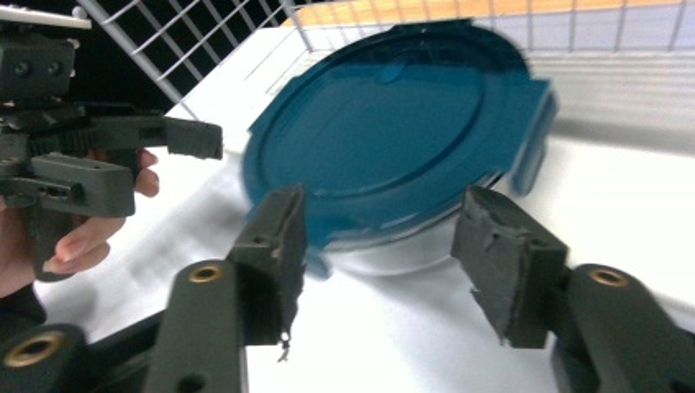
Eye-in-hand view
- nearer of the spot at <125, 182> and the spot at <266, 210>: the spot at <266, 210>
- the spot at <335, 113> vs the spot at <435, 120> farther: the spot at <335, 113>
- camera-to-spot at <604, 234> distance: 16.4 centimeters
- range to the spot at <412, 27>: 20.7 centimeters
- the spot at <574, 370> depth value: 5.9 centimeters
- the spot at <574, 370> → the spot at <125, 182> length: 16.6 centimeters
